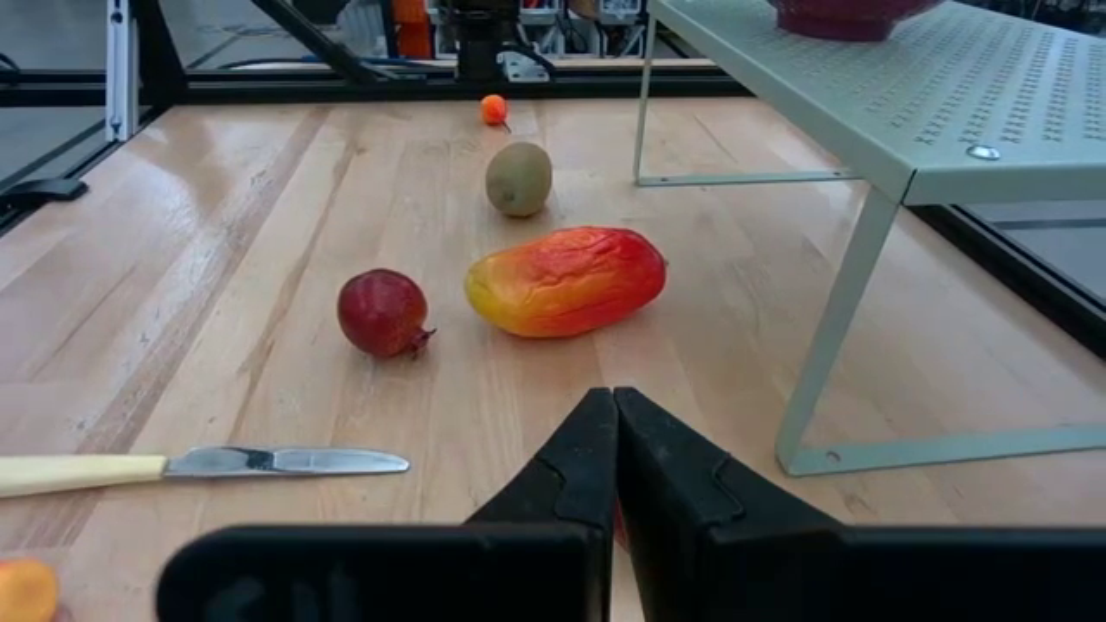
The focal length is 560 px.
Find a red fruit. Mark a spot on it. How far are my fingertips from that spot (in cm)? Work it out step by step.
Where the fingertips would meet: at (611, 407), depth ~ 10.9 cm
Red fruit: at (382, 301), depth ~ 30.1 cm
Forward = object depth - fingertip depth = 30.1 - 10.9 = 19.2 cm
Right of the fingertips ~ -10.5 cm
Down from the fingertips ~ -2.4 cm
Total distance = sqrt(forward**2 + right**2 + down**2) = sqrt(19.2**2 + (-10.5)**2 + (-2.4)**2) = 22.0 cm
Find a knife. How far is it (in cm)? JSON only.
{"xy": [31, 474], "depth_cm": 24.5}
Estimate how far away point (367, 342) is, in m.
0.302
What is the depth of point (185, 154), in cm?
54.9
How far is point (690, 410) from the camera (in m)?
0.296
